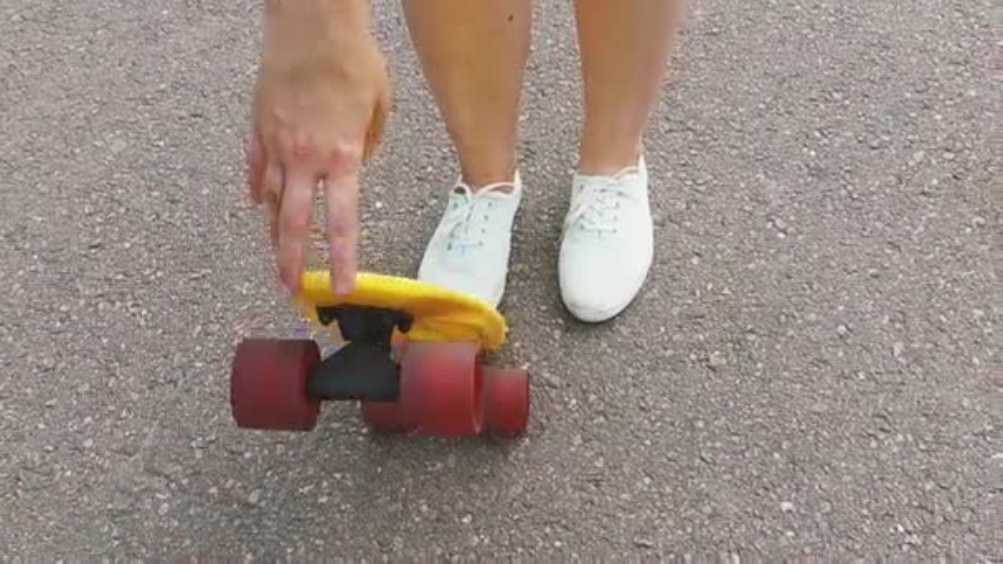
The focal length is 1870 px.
Query: Planning a pinch grasp on the white sneaker at (606, 243): how wide is it? I need it in m.
Result: 0.08 metres
Query: Guess how far the white sneaker at (606, 243) is from the lens. I need it in m.
Result: 1.52 metres
Query: what is distance of the red skateboard wheel at (441, 388) to the camera
I need it in m.
Result: 1.29 metres
